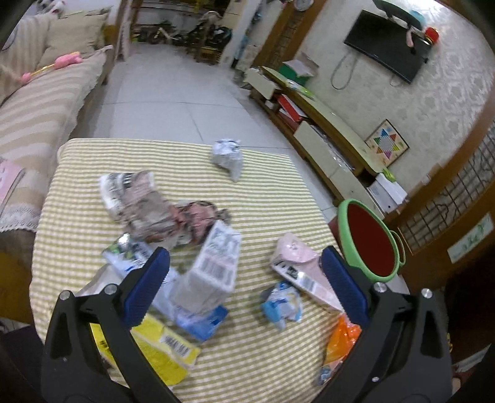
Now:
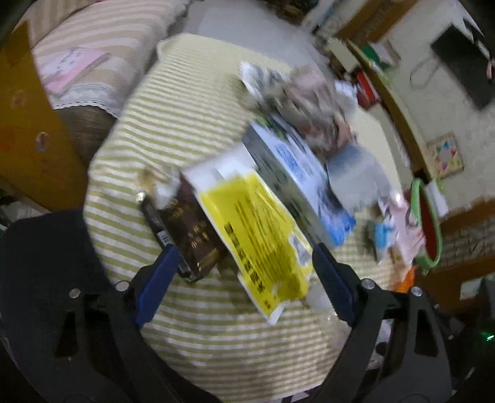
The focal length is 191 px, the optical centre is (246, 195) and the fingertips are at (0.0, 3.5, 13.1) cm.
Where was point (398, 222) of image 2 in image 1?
[311, 274]
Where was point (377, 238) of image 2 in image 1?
[268, 314]
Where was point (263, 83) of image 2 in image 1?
[120, 192]
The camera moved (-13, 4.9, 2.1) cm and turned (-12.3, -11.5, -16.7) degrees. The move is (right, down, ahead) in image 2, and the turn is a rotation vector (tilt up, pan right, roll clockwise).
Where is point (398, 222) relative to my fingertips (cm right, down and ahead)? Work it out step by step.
Same point in image 1: (311, 274)
Lens distortion: too large to triangulate
Depth by eye: about 23.3 cm
Right of the camera: about 24.6 cm
Down from the camera: about 4.4 cm
Offset = (right, down, depth) - fingertips = (24.6, 4.4, 23.3) - (0.0, 3.5, 13.1) = (24.6, 0.9, 10.2) cm
Is that point where the fingertips would close? no
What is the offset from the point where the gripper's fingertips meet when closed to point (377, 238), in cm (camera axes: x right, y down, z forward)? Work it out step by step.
Same point in image 1: (268, 314)
Lens distortion: too large to triangulate
Depth by eye: about 19.8 cm
Right of the camera: about 16.8 cm
Down from the camera: about 5.6 cm
Offset = (right, down, depth) - fingertips = (16.8, 5.6, 19.8) - (0.0, 3.5, 13.1) = (16.8, 2.1, 6.7) cm
Is that point where the fingertips would close? no
